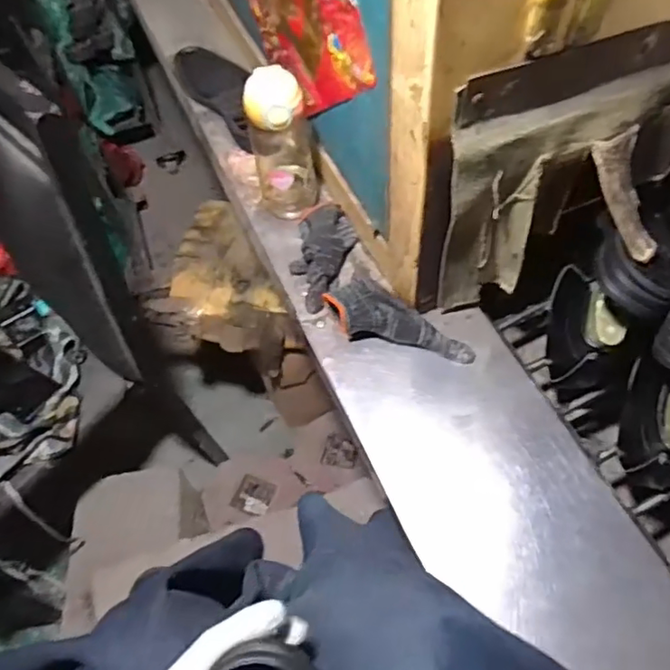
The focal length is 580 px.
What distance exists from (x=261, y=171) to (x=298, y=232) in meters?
0.095

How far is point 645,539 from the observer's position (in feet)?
1.780

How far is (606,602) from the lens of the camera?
51.8 centimetres

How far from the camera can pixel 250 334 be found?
107.2cm

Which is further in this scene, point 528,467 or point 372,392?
point 372,392

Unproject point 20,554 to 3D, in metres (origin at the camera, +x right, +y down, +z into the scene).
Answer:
(-0.618, 0.440, 1.205)

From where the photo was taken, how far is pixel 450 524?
1.882 feet

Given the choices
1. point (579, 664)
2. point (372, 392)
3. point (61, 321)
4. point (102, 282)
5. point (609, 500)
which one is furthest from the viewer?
point (61, 321)

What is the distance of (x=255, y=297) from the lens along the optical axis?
1.067 meters

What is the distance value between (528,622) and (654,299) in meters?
0.326

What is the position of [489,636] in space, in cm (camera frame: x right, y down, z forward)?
(12.1, 23.3, 43.3)

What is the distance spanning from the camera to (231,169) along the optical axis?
2.816 feet

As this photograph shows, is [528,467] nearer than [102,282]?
Yes

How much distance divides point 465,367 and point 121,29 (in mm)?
1394

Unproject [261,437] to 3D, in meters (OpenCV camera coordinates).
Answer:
(-0.165, 0.246, 1.393)

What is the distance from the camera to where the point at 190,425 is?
1151 millimetres

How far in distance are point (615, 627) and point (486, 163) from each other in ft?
1.447

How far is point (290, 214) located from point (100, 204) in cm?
67.0

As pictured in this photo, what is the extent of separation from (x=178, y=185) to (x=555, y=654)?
5.586 feet

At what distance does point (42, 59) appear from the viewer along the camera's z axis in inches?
44.38

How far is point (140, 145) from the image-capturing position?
1764mm

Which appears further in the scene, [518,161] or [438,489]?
[438,489]

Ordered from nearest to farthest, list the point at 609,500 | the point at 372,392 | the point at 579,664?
the point at 579,664
the point at 609,500
the point at 372,392
